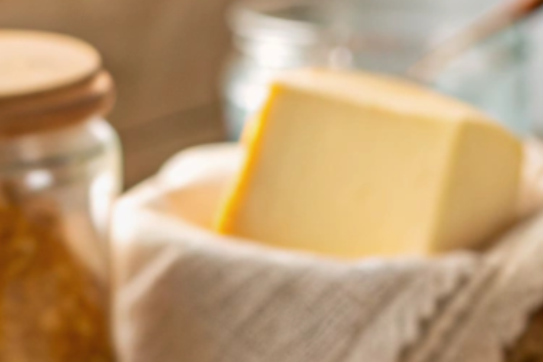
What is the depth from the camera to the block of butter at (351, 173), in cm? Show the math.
Edge pixels: (243, 148), (518, 190)
Actual size across the line of sight ≈ 8.0 cm
Size in pixels = √((518 - 243)² + (190 - 148)²) = 278 px
Focal length ≈ 3370 px
Distance = focal length · actual size / size in pixels = 3370 · 8.0 / 278 = 97.0 cm
